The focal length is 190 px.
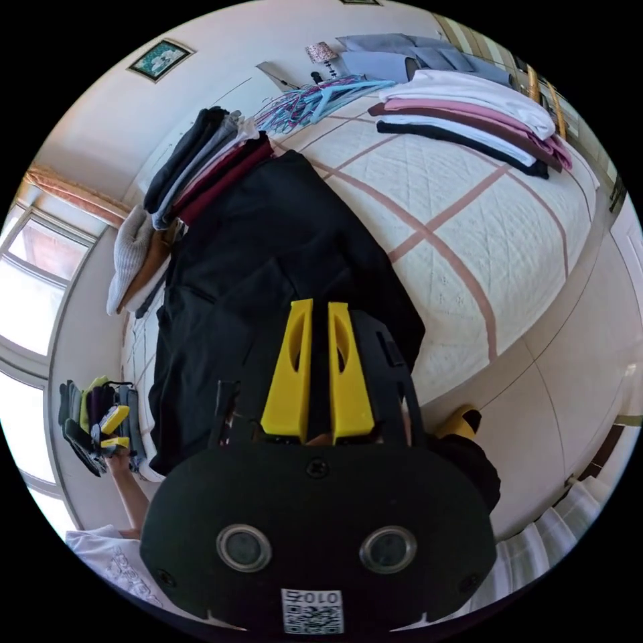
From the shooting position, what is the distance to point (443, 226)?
15.3cm

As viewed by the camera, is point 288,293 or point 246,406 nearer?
point 246,406

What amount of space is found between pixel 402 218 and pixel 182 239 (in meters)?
0.56

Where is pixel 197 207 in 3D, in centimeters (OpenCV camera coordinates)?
(-32.0, -31.4, 36.1)

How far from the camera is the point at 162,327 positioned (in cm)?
35.4

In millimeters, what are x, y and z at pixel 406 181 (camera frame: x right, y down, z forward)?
(110, -188, 180)

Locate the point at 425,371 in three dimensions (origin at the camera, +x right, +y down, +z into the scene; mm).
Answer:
(103, 41, 164)

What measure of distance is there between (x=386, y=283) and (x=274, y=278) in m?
0.13

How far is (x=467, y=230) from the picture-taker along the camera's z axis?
0.14 meters

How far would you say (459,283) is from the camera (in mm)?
143

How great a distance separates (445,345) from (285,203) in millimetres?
287

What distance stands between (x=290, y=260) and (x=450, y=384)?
0.775ft

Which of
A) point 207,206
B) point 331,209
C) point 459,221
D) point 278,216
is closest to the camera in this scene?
point 459,221

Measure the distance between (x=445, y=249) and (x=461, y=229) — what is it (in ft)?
0.11

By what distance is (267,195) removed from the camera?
0.904 ft

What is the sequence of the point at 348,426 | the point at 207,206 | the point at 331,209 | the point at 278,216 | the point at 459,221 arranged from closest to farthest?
1. the point at 348,426
2. the point at 459,221
3. the point at 331,209
4. the point at 278,216
5. the point at 207,206

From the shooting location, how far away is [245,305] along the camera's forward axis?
22.2cm

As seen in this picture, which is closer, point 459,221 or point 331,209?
point 459,221

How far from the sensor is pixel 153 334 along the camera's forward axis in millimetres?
438

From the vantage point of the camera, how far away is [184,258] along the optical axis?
0.39m

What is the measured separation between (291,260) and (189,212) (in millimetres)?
421

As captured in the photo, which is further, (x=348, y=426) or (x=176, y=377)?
(x=176, y=377)

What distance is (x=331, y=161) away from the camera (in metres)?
0.26
